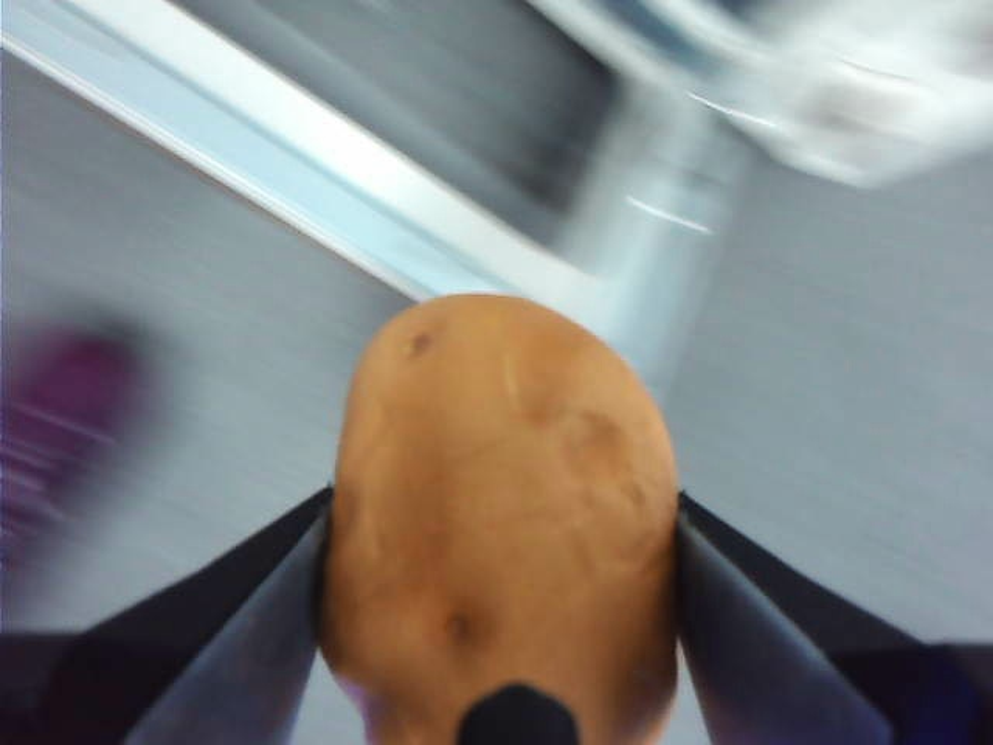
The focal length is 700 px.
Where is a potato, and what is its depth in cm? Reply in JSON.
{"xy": [501, 554], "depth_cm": 9.5}
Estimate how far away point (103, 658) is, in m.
0.06
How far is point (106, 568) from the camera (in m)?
0.25
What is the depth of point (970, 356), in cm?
40.8
